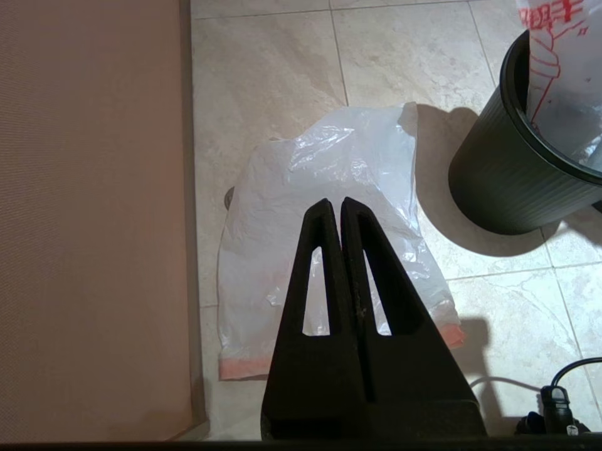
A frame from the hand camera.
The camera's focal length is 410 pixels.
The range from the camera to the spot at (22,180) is 0.255m.
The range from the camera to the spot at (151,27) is 0.572m.
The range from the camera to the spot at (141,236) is 0.435m.
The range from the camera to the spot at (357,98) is 0.820m.
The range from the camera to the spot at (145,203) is 0.459m.
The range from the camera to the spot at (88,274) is 0.321m.
